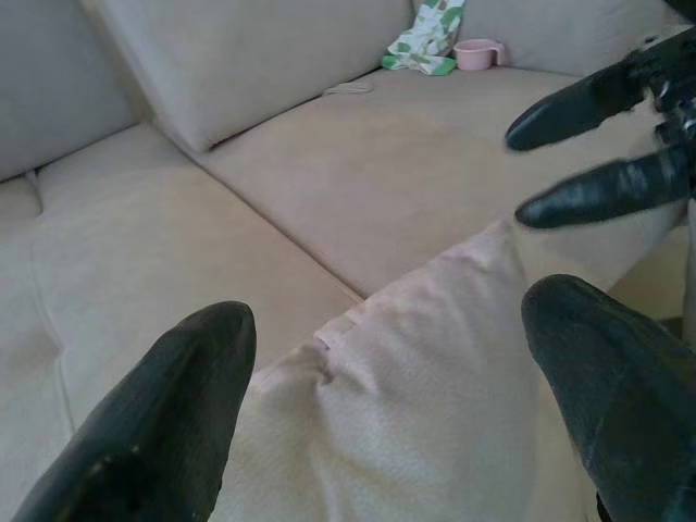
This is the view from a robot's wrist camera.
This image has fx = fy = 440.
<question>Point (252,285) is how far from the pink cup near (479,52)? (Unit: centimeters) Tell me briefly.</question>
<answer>The distance of the pink cup near (479,52) from point (252,285) is about 64.6 cm.</answer>
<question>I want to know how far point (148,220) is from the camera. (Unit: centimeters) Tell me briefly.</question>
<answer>From the viewpoint of this photo, point (148,220) is 64.0 cm away.</answer>
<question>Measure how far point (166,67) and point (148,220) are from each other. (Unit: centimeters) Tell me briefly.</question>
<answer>The Euclidean distance from point (166,67) to point (148,220) measures 29.3 cm.</answer>
